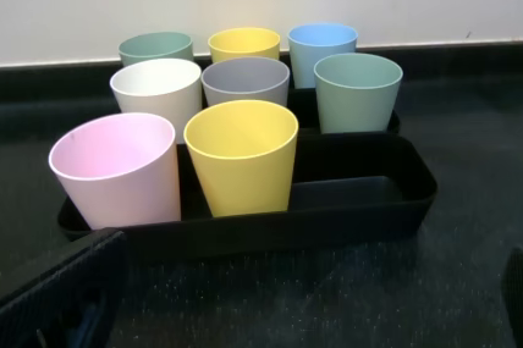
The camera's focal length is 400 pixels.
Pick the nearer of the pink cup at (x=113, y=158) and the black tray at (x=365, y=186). The pink cup, by the look of it.
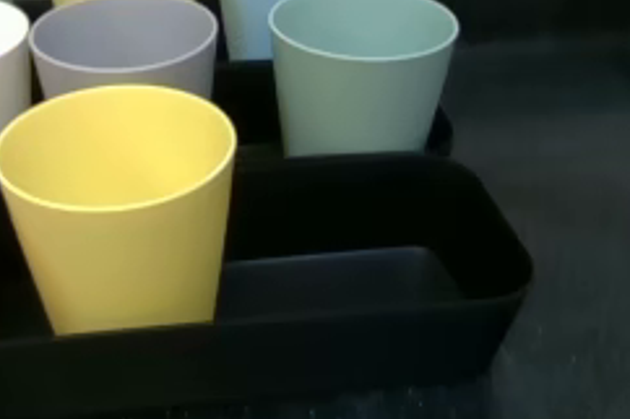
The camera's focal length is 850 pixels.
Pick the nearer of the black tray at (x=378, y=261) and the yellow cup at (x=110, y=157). The yellow cup, by the look of it.
